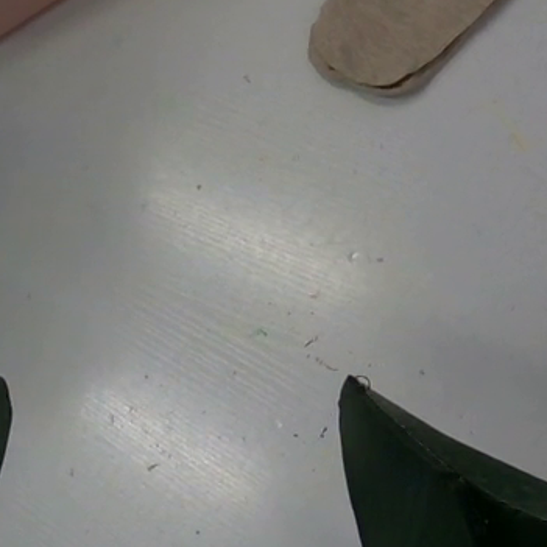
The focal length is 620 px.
Question: Tell me whether the tan sock sits left of the fingers.
Answer: no

Question: Determine the axial distance between the fingertips and the tan sock. (Unit: cm) Just the number.
Answer: 27.3

